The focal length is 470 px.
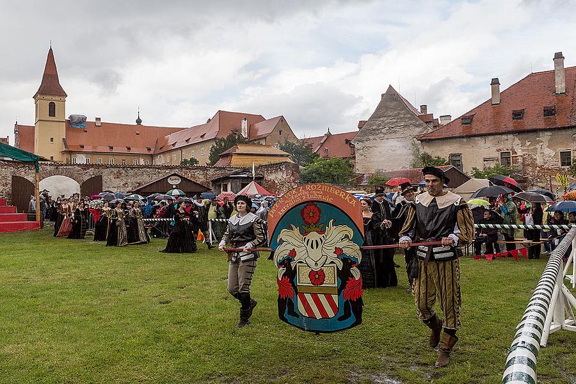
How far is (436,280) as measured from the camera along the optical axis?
15.3 ft

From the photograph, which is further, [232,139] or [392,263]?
[232,139]

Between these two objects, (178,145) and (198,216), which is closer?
(198,216)

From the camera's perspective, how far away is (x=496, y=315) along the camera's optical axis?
6.39m

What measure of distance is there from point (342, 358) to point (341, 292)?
2.70 feet

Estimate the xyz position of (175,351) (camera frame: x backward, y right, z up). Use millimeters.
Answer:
(-5234, -1267, -1790)

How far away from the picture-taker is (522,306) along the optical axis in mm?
6832

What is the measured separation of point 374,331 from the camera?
19.2 ft

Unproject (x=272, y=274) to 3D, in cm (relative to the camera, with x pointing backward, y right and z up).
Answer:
(-1010, -33, -178)

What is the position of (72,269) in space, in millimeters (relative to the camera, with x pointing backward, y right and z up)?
(-10898, -5028, -1815)

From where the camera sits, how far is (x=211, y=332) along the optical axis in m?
5.90

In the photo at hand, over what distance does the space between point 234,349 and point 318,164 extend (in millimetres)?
36975

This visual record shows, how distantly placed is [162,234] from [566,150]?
30.7 meters

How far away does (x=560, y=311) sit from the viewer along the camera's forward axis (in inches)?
207

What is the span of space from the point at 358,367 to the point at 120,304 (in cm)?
429

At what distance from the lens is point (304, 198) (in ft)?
15.7

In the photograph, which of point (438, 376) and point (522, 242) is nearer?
point (438, 376)

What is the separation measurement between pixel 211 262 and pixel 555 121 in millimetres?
32953

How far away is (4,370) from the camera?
4707 mm

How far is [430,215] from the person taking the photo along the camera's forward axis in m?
4.74

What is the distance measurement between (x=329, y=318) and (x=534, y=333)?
9.65 feet

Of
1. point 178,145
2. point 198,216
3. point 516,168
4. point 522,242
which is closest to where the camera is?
point 522,242

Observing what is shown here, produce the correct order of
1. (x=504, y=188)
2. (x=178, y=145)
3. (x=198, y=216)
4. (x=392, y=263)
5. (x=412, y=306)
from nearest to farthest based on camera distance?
1. (x=412, y=306)
2. (x=392, y=263)
3. (x=504, y=188)
4. (x=198, y=216)
5. (x=178, y=145)
